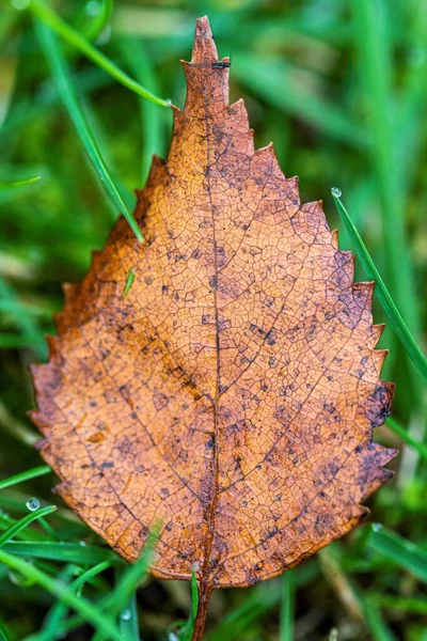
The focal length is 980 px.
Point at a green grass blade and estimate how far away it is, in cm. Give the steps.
Location: (81, 121)
Edges: (36, 22), (139, 240)
Size in the image = sqrt((139 - 36)**2 + (240 - 22)**2) = 241 px
Physical size ~ 2.3 cm
Depth = focal length * physical size / size in the image = 980 * 2.3 / 241 = 9.4 cm
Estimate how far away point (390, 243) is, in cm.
10.5
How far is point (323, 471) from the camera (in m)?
0.076
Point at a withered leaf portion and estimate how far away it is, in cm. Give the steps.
Location: (217, 364)
Edges: (204, 18), (217, 587)
Size in the image = sqrt((217 - 204)**2 + (587 - 18)**2) = 569 px
Physical size ~ 4.5 cm
Depth = focal length * physical size / size in the image = 980 * 4.5 / 569 = 7.8 cm
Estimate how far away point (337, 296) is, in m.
0.077
